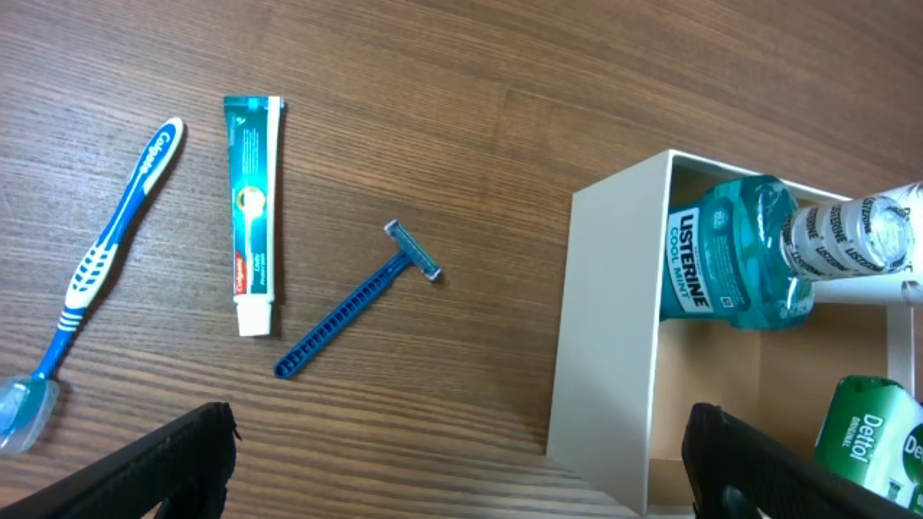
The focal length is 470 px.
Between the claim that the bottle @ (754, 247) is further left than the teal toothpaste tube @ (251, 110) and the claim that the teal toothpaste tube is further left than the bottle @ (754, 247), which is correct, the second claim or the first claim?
The second claim.
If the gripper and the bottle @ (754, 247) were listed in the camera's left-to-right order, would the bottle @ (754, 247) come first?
No.
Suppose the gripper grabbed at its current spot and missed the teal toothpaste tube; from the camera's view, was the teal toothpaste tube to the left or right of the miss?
Left.
